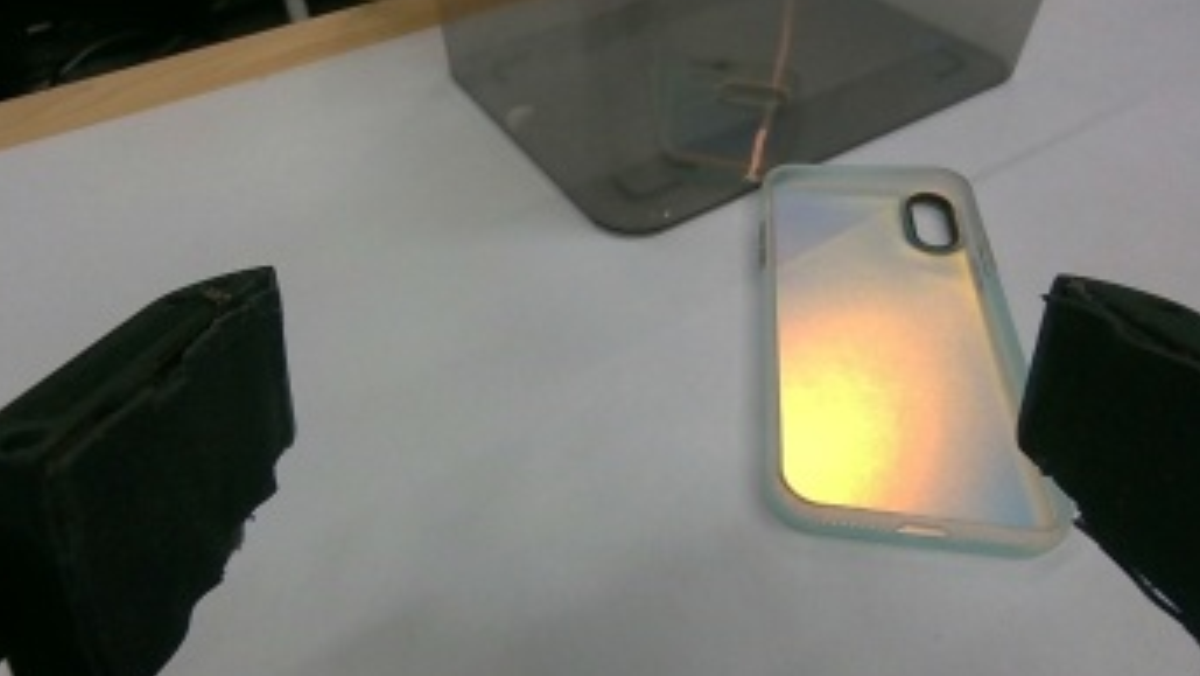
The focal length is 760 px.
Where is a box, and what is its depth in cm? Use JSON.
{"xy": [722, 12], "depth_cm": 23.4}
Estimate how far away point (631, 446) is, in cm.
21.5
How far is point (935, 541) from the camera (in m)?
0.190
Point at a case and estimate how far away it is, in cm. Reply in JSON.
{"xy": [900, 467], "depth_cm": 20.6}
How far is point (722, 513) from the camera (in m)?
0.199
